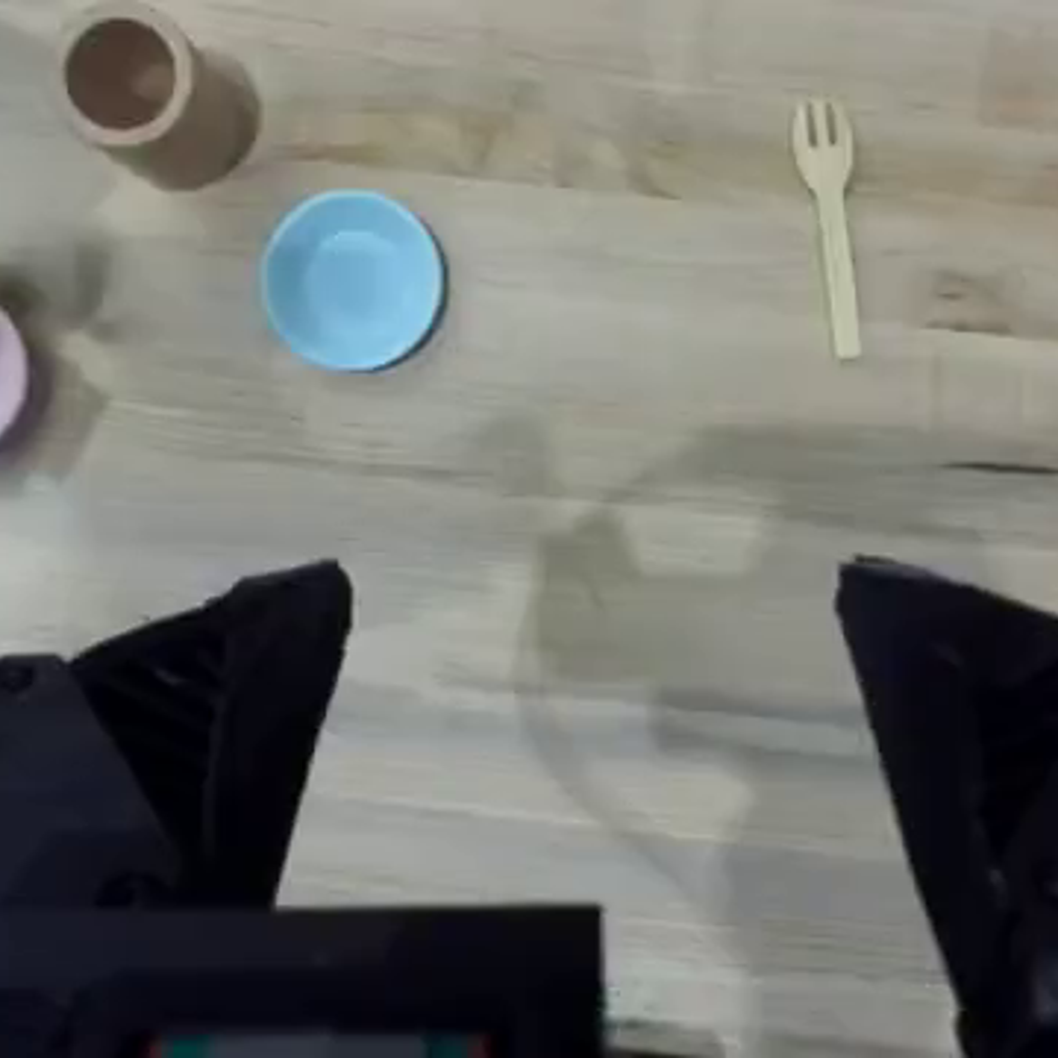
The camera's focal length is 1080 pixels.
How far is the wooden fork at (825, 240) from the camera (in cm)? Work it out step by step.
Real size ≈ 10.7 cm
Edge pixels: (821, 98), (829, 339)
Size in the image = √((829 − 821)² + (339 − 98)²) = 241 px
Distance from the camera = focal length × real size / size in the image = 1080 × 10.7 / 241 = 48.0 cm
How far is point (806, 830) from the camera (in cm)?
48.6
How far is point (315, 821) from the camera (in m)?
0.490
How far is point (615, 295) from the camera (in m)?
0.481
